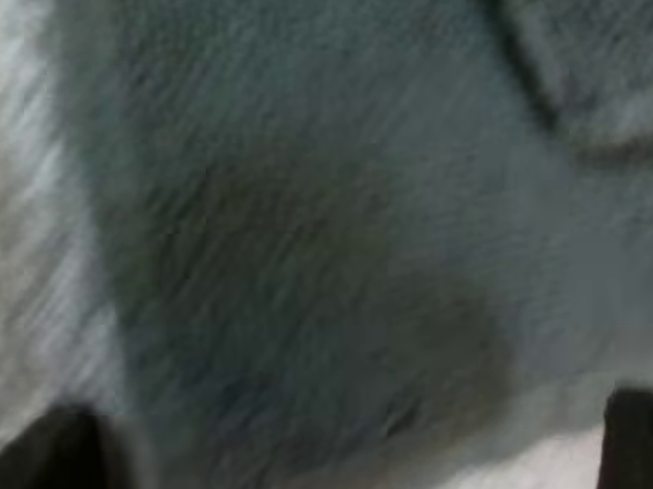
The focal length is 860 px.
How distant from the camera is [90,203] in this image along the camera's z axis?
99 millimetres

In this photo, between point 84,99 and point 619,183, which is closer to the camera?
point 84,99

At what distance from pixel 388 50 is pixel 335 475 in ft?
0.205

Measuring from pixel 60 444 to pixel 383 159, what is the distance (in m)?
0.055

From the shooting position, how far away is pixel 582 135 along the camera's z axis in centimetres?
13.0

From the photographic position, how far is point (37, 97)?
9.3 cm

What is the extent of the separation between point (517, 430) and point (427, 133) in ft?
0.184

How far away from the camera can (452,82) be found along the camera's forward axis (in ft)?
0.383

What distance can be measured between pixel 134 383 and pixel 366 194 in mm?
39

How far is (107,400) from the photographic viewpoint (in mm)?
104

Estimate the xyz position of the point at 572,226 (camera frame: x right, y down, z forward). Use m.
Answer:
(0.038, -0.003, 0.135)

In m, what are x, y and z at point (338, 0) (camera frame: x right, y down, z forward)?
(0.001, -0.030, 0.105)

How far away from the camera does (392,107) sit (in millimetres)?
114

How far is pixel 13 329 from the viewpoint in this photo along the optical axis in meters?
0.100

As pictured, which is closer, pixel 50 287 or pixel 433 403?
pixel 50 287

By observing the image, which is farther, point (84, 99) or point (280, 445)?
point (280, 445)

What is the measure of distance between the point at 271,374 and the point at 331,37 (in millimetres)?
46

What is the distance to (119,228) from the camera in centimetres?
10.2

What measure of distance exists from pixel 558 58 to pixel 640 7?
0.65 inches

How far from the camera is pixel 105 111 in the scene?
9.7 centimetres

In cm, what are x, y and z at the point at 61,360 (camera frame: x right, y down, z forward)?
(-3.2, 1.4, 10.4)
